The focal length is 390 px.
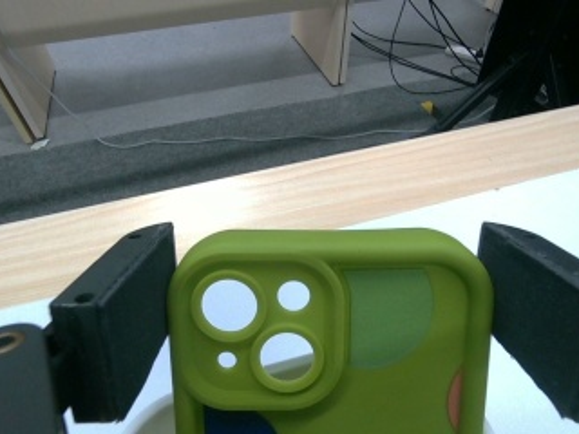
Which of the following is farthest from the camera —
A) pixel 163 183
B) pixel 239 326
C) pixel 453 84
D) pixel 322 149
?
pixel 453 84

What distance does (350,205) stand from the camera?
316 millimetres

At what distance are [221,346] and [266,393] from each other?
0.58 inches

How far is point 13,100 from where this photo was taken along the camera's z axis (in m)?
1.277

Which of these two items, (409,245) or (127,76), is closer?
(409,245)

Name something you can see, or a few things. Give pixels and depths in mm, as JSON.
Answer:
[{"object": "green phone case", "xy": [335, 333], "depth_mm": 87}]

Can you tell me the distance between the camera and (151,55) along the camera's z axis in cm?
187.4

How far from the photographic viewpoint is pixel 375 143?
139.6 cm

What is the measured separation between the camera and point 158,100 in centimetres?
160.6

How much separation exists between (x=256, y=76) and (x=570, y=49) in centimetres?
114.4

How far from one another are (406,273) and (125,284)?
2.31 inches

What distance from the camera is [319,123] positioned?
1.482 metres

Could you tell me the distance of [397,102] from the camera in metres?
1.571

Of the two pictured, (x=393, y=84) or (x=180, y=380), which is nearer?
(x=180, y=380)

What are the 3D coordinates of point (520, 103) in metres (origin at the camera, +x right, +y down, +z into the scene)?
(0.777, -0.381, 1.308)

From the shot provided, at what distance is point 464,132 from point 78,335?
0.393 metres

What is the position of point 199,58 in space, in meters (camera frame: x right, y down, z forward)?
(-0.420, -0.744, 1.847)

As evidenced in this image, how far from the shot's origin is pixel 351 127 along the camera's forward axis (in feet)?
4.796
